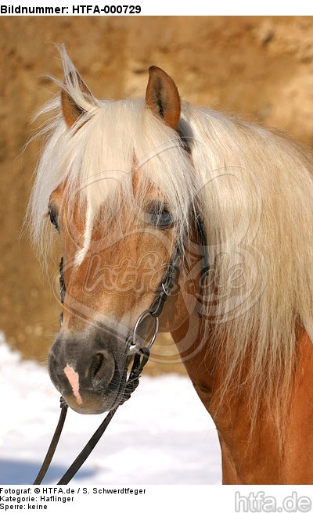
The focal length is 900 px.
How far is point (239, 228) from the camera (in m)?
1.488
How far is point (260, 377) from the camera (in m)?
1.507
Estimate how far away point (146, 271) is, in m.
1.425
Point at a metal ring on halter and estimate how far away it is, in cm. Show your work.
Location: (133, 339)
Opposite edges: (132, 353), (152, 310)
Span in the image = √((152 - 132)² + (353 - 310)²) = 47 px
Actual span ≈ 7.5 cm
Distance from the camera = focal length × actual span / span in the image = 900 × 7.5 / 47 = 143.6 cm
